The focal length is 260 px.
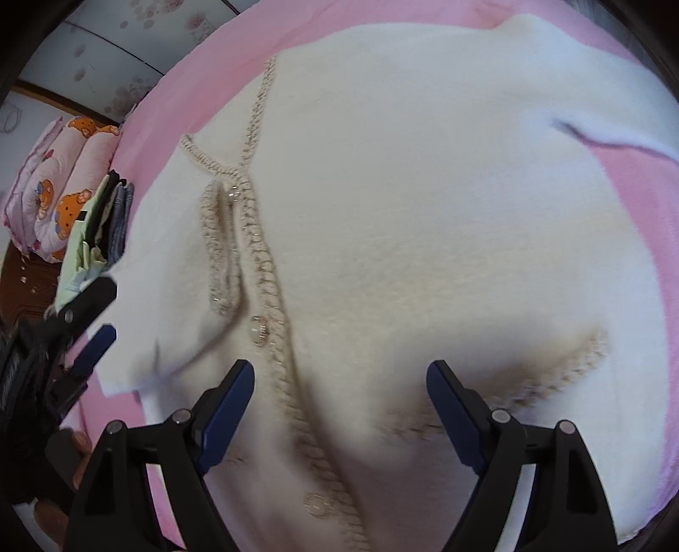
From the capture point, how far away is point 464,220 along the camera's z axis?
139mm

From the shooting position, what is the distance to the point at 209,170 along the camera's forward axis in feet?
0.835

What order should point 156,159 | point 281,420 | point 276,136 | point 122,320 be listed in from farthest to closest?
point 156,159 > point 122,320 > point 276,136 > point 281,420

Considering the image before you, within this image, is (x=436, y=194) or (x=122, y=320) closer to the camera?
(x=436, y=194)

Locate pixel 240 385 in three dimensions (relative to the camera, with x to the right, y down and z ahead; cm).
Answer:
(-4.3, 4.0, 9.8)

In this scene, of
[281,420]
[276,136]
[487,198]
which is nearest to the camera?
[487,198]

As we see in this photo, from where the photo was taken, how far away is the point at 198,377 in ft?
0.695

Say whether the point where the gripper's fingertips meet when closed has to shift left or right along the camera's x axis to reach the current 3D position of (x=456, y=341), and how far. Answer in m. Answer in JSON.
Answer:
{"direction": "right", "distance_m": 0.062}

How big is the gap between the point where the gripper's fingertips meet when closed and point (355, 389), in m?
0.031

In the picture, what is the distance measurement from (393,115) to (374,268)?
0.410 feet

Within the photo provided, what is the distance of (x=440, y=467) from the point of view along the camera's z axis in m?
0.121

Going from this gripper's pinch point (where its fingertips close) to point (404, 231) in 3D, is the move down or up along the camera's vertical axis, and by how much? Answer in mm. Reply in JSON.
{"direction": "up", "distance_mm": 73}

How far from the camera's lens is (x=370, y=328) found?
153 millimetres

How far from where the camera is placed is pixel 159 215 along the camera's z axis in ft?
0.954

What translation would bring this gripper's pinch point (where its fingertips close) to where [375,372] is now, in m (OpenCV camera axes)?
(0.019, 0.011, 0.017)

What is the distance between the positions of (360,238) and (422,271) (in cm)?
4.6

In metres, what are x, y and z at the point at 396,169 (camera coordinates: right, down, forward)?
(0.037, -0.083, 0.161)

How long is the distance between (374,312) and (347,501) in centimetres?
13.4

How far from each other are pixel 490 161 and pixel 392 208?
0.076m

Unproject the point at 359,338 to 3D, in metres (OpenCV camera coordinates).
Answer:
(0.011, 0.028, 0.154)

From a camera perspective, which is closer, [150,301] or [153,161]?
[150,301]

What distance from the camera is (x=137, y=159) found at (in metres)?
0.456

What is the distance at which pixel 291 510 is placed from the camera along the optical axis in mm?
153

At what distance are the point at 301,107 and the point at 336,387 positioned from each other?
0.250 m

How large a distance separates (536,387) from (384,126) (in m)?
0.205

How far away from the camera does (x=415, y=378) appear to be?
0.137 m
